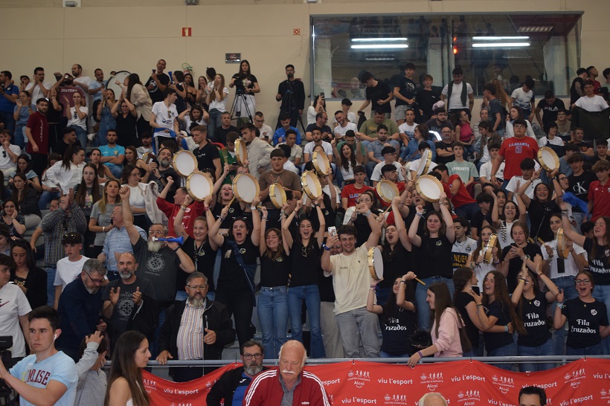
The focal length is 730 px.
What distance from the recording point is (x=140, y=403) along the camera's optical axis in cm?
548

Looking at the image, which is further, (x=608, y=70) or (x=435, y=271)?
(x=608, y=70)

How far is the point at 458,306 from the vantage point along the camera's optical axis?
27.3ft

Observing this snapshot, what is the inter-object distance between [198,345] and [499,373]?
318 cm

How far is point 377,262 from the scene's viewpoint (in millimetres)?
8172

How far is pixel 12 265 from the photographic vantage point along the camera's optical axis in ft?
27.5

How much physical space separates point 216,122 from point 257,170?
4.04 m

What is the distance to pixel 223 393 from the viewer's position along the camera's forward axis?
277 inches

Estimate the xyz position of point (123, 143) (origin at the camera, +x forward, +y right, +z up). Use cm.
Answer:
(1485, -370, 120)

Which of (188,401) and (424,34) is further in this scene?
(424,34)

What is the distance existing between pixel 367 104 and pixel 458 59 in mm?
3236

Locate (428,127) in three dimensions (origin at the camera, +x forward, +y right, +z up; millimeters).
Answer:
(14648, 2487, 1516)

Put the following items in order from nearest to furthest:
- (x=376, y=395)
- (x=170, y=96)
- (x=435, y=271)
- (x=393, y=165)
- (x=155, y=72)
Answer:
(x=376, y=395), (x=435, y=271), (x=393, y=165), (x=170, y=96), (x=155, y=72)

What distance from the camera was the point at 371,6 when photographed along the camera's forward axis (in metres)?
19.5

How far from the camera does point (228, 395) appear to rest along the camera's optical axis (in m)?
7.00

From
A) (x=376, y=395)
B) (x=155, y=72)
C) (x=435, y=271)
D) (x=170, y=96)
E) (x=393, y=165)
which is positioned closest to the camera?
(x=376, y=395)

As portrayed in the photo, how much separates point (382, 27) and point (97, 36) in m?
7.70

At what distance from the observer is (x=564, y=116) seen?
15.9m

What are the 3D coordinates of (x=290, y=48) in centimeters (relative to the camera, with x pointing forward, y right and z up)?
(1961, -39, 415)

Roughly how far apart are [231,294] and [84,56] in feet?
42.2

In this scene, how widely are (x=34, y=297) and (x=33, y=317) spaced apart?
3.93 m

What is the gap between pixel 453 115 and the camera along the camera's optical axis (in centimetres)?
1542

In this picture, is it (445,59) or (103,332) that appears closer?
(103,332)
